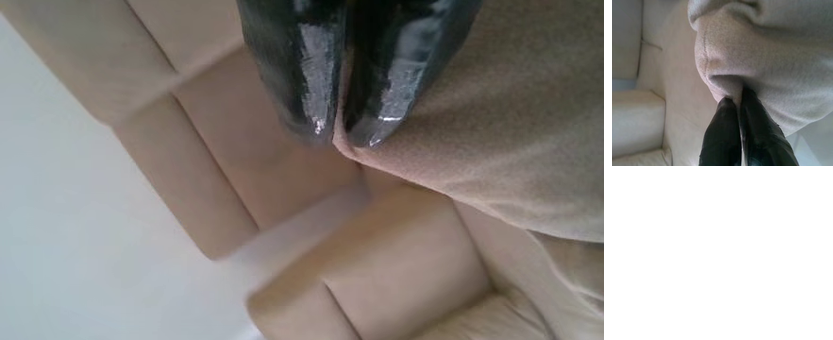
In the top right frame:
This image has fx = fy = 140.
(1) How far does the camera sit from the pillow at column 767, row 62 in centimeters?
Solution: about 6.7 cm
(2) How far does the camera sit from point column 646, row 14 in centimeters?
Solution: about 85.2 cm
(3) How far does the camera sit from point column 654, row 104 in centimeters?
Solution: about 79.8 cm
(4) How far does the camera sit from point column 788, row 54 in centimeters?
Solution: about 6.5 cm
